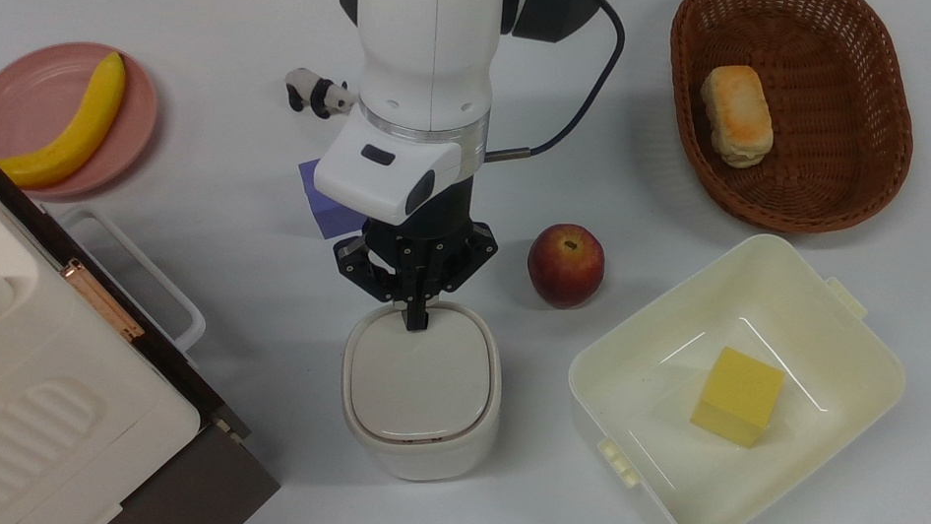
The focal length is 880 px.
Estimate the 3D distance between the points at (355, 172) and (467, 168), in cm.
8.1
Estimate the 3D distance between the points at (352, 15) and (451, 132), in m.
0.102
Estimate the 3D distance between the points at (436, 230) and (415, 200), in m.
0.070
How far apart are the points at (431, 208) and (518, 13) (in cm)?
14.4
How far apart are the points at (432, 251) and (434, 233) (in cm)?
4.1
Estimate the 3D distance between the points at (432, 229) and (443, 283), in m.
0.095
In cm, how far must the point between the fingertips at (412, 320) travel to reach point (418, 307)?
2.8
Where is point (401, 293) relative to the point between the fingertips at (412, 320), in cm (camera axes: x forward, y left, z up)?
-4.7, 0.3, 2.4
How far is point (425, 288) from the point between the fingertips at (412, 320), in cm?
5.4
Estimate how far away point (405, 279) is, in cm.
67.8
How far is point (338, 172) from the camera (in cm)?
54.4
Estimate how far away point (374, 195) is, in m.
0.537
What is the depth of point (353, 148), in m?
0.553
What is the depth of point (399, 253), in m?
0.652
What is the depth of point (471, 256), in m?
0.694
